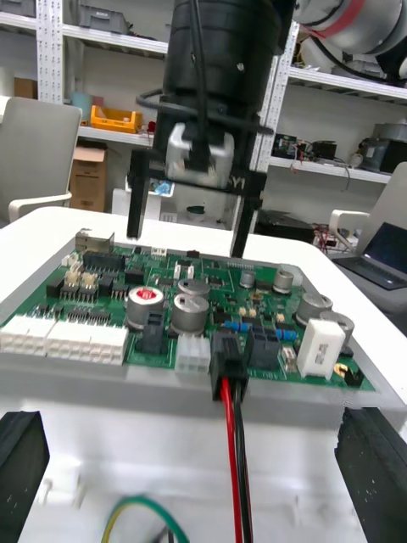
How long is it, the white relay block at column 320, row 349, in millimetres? 24mm
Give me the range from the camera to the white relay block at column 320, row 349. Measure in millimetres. 139mm
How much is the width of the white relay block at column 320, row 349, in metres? 0.016m
